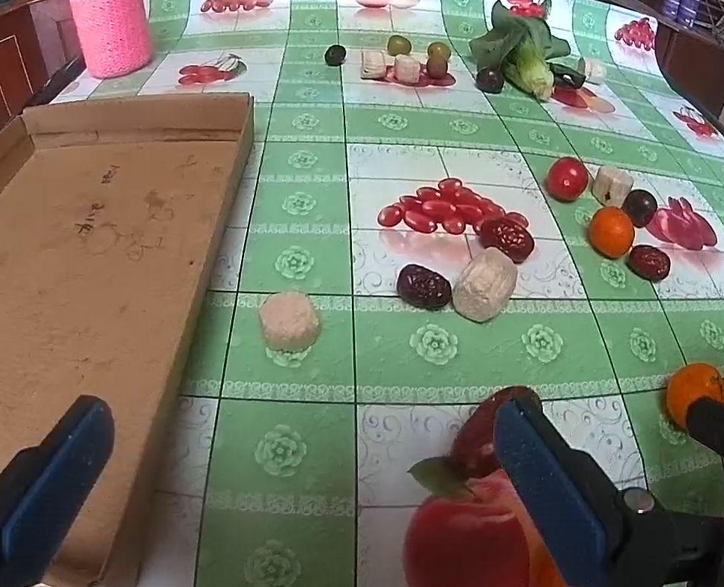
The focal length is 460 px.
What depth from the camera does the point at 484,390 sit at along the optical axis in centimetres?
19.9

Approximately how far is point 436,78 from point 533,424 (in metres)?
0.39

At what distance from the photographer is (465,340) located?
21.7 cm

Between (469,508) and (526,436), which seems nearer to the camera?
(526,436)

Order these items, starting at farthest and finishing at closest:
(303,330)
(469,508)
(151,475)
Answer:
(303,330)
(469,508)
(151,475)

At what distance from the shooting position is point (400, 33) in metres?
0.49

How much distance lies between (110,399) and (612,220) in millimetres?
287

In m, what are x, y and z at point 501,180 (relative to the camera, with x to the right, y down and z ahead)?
(0.098, -0.076, 0.302)

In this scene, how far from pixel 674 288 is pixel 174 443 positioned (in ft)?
0.99

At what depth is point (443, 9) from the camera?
50.0cm

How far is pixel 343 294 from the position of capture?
229 millimetres

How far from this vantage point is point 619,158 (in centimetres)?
34.7

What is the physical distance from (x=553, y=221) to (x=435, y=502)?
0.640 feet

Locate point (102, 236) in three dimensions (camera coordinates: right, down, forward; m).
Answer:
(-0.150, -0.032, 0.236)

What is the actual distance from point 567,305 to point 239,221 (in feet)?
0.62

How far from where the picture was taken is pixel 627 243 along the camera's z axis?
0.819ft

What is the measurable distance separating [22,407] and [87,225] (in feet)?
0.41

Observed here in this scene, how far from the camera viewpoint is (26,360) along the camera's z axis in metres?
0.18

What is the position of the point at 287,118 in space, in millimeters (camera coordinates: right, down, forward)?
(-56, -136, 336)

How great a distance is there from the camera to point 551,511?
82 mm

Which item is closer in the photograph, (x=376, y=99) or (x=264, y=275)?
(x=264, y=275)

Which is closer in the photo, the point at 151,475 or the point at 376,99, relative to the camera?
the point at 151,475

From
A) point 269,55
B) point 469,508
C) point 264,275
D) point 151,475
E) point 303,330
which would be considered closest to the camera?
point 151,475
